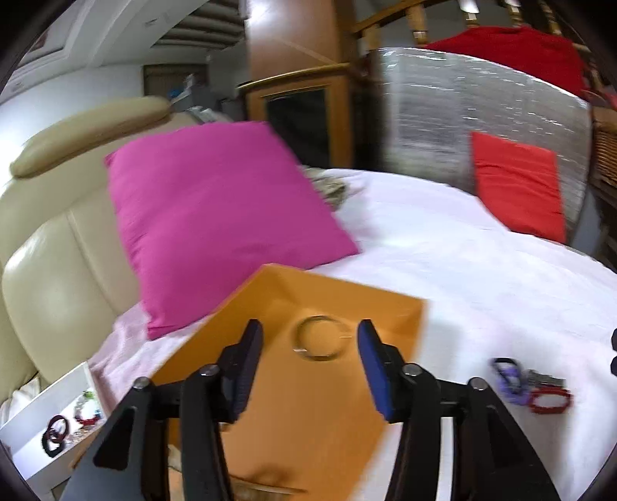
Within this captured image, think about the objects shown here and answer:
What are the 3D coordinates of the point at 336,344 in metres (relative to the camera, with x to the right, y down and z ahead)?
(0.032, 0.088, 0.251)

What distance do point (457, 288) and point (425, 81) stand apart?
81.9 cm

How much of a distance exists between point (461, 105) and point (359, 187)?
0.623 metres

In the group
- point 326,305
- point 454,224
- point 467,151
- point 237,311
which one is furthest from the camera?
point 467,151

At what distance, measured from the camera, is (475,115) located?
0.588 m

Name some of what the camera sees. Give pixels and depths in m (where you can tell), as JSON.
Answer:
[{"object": "red cushion", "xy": [517, 189]}, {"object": "magenta pillow", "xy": [216, 215], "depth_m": 0.299}, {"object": "cream sofa", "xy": [50, 251]}, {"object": "white tray", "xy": [50, 416]}, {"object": "metal bangle", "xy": [319, 337]}, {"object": "orange box", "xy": [316, 408], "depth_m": 0.189}]

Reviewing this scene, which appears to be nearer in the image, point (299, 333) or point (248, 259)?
point (299, 333)

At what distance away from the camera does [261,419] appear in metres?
0.183

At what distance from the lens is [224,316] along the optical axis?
243mm

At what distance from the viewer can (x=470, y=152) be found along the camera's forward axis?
68.6 centimetres

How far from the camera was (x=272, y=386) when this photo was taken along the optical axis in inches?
8.35

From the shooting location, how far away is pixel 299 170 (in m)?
0.430

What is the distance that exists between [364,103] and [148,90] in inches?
158.00

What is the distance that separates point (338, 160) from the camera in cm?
78.1

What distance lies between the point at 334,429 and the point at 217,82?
18.412ft

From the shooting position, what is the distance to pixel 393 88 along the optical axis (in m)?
0.695

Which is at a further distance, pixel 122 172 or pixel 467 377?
pixel 122 172

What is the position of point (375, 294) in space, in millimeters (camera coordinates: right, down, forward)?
(72, 32, 242)
